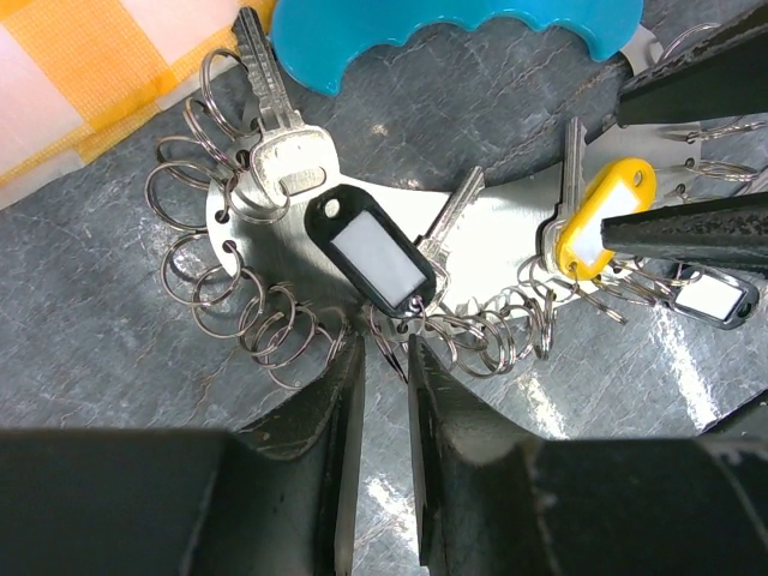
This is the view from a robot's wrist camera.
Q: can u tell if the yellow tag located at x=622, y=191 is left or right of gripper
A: Right.
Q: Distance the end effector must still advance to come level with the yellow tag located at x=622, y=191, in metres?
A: 0.050 metres.
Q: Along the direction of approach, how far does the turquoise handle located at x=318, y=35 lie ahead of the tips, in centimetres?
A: 5.4 centimetres.
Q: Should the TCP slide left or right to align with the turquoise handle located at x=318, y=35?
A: Left.
